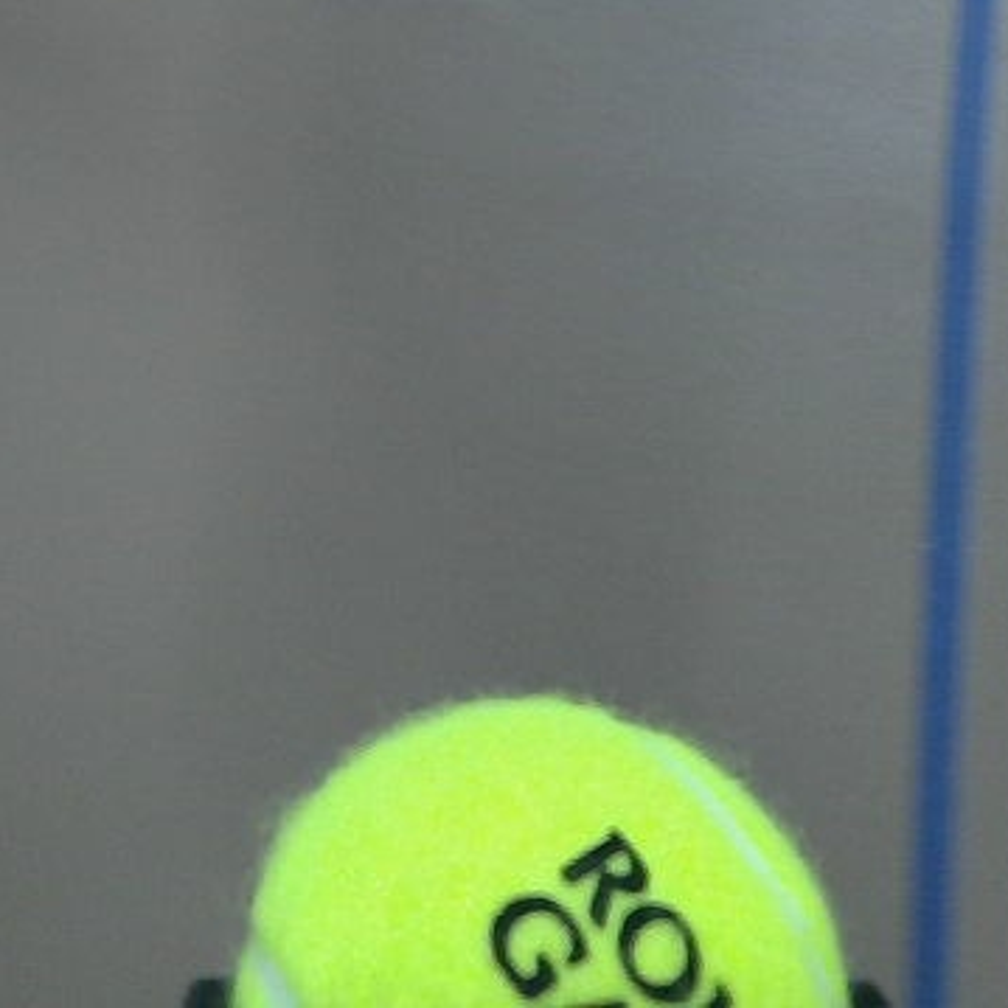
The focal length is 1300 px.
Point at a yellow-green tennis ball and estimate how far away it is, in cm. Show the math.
Pixel: (543, 852)
Edge pixels: (270, 852), (796, 852)
Span in pixels = 796 - 270 = 526 px
Real span: about 5.4 cm
Distance from the camera = focal length * real span / span in pixels = 1300 * 5.4 / 526 = 13.3 cm
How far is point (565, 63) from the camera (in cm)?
40.0
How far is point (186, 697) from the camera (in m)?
0.39
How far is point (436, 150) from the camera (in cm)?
40.4
